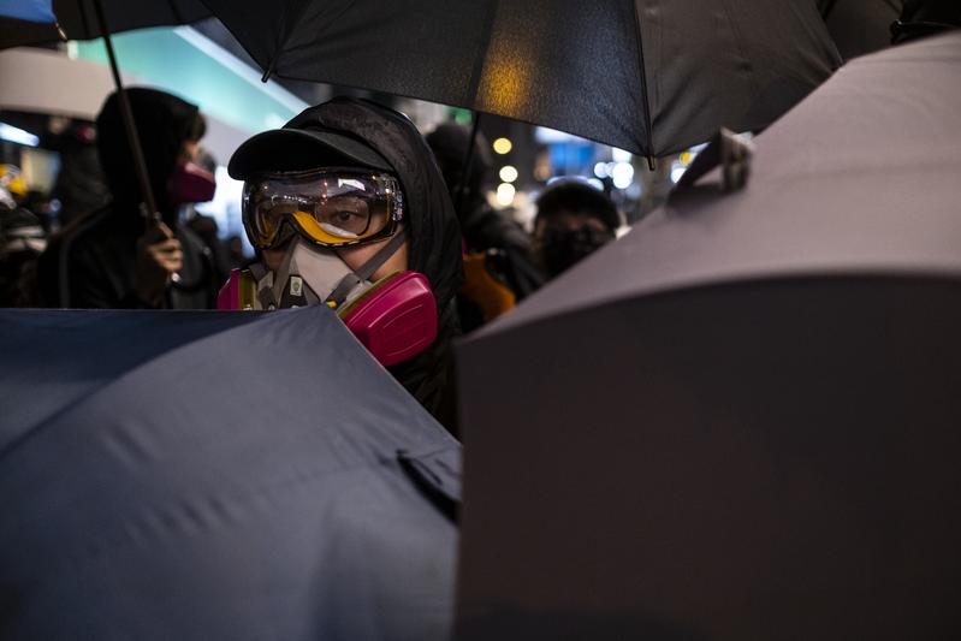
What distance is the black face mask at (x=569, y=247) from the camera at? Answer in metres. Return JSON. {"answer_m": 2.919}
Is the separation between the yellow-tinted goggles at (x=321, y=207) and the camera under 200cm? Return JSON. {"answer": true}
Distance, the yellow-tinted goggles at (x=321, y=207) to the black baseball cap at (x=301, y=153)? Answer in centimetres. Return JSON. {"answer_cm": 6.7}
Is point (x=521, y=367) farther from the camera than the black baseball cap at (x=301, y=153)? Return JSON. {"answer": false}
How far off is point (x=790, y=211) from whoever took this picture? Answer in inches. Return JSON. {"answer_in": 41.9}
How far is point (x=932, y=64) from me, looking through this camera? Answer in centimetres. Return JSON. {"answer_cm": 120.2}
